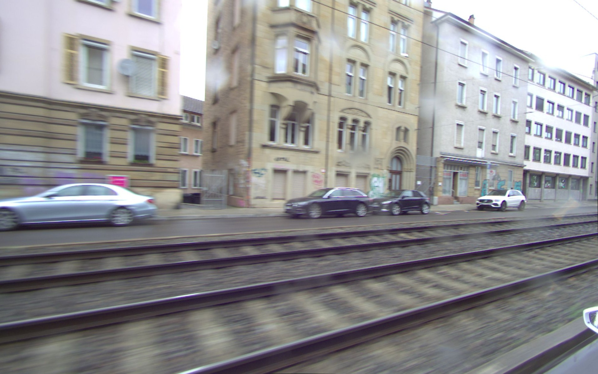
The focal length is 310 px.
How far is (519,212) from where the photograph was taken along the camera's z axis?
16289 mm

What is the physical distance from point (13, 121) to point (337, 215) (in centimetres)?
1345

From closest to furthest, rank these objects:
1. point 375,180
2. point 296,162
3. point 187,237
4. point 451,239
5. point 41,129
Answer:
point 187,237 < point 451,239 < point 41,129 < point 296,162 < point 375,180

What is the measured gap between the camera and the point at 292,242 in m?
7.65

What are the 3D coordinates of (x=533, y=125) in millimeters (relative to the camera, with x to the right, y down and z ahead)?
(29248, -7715, 38608)

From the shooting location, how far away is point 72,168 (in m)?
12.9

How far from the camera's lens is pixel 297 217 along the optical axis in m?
13.2

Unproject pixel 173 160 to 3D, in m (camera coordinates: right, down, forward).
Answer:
(-6.20, -1.32, 14.84)

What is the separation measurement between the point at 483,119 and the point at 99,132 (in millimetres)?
30340

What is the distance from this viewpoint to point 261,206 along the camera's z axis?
16424 millimetres

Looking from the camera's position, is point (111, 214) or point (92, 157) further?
point (92, 157)

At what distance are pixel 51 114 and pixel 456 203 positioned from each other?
26.5 meters

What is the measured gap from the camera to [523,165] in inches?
1420

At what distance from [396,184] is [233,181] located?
12531 millimetres

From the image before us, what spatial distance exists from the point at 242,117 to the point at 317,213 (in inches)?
273

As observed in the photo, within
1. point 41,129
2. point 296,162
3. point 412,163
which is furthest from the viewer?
point 412,163

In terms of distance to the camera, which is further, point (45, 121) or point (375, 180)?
point (375, 180)

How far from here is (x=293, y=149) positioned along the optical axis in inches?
718

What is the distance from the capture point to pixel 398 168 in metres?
23.7

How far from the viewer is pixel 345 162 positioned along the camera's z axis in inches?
800

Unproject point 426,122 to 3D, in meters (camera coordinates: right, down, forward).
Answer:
(10.72, -5.51, 26.30)

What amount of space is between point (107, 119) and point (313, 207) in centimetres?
985
